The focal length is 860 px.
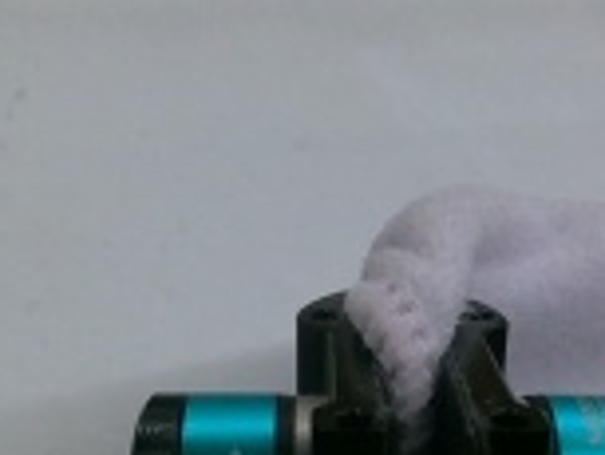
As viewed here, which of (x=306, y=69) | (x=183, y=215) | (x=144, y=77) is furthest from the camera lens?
(x=306, y=69)

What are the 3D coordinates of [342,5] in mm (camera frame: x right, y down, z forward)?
(12, -67, 271)

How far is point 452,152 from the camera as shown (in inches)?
9.24

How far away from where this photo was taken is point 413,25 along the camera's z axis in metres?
0.277

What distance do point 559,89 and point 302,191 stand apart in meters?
0.117

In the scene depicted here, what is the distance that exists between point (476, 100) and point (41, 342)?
0.154m

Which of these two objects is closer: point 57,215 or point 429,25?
point 57,215

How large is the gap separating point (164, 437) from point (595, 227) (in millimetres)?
96

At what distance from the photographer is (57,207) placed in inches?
6.93

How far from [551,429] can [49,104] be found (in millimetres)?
151

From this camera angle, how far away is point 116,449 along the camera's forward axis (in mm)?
141

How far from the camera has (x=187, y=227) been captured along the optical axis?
0.602 ft

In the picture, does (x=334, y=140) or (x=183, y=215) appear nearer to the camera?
(x=183, y=215)

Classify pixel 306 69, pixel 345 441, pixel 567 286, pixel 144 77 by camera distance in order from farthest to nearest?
pixel 306 69
pixel 144 77
pixel 567 286
pixel 345 441

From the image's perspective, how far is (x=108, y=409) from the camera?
14.6 centimetres

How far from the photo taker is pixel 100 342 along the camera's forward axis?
15.6 cm

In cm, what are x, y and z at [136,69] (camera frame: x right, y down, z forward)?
(-4.1, -3.8, 21.7)

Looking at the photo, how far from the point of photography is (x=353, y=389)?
8.3 cm

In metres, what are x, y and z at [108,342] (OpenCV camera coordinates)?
(-0.035, 0.021, 0.156)

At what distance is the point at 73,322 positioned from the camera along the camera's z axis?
15.7cm

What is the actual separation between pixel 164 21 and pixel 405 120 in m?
0.069

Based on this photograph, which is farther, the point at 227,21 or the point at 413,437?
the point at 227,21

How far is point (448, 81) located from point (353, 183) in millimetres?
66
